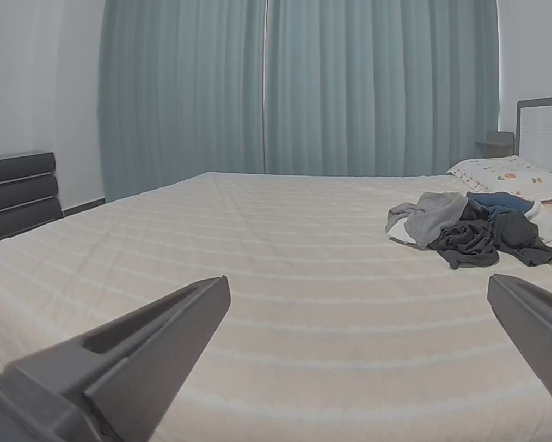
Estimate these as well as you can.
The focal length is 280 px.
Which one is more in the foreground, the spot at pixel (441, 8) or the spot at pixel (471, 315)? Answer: The spot at pixel (471, 315) is the nearer one.
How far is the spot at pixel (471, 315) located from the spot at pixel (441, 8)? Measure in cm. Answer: Close to 198 cm.
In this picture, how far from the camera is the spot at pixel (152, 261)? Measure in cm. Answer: 71 cm or so.
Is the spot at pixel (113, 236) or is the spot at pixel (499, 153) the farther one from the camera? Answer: Probably the spot at pixel (499, 153).
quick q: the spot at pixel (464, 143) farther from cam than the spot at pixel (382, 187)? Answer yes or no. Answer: Yes
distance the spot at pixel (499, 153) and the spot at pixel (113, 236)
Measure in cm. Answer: I get 202 cm.
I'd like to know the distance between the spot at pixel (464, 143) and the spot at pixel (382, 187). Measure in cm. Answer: Estimated: 92 cm.
